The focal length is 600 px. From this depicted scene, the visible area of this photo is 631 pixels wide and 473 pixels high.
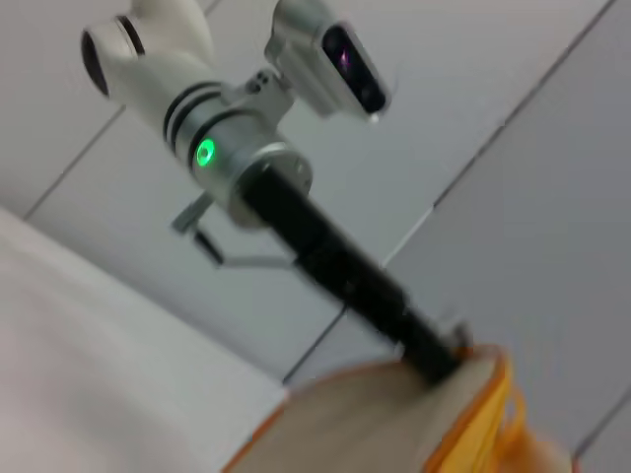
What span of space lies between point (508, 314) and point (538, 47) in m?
0.407

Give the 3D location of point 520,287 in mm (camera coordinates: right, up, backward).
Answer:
(238, -59, -722)

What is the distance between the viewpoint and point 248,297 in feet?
2.820

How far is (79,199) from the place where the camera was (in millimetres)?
734

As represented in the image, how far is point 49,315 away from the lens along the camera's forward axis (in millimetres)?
533

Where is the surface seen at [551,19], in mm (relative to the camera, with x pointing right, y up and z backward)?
(327, 312, -860)

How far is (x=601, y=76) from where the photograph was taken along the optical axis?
80.5 cm

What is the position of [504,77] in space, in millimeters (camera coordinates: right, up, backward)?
(263, 232, -868)

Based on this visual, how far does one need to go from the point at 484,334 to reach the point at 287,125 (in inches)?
14.44

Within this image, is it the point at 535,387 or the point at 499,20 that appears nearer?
the point at 535,387

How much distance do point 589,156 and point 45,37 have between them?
2.150 feet

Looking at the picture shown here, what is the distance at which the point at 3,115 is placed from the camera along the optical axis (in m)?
0.674

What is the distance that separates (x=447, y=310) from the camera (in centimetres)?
77.5

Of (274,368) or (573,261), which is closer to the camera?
(573,261)

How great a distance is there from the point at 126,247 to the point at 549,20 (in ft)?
2.187

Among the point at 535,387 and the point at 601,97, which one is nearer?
the point at 535,387

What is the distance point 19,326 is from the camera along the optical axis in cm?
47.7

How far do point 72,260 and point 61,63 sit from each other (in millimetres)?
225

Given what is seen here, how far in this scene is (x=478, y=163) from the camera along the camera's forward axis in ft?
2.857

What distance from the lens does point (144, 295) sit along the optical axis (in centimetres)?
80.1

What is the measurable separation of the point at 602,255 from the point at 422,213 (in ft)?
0.959
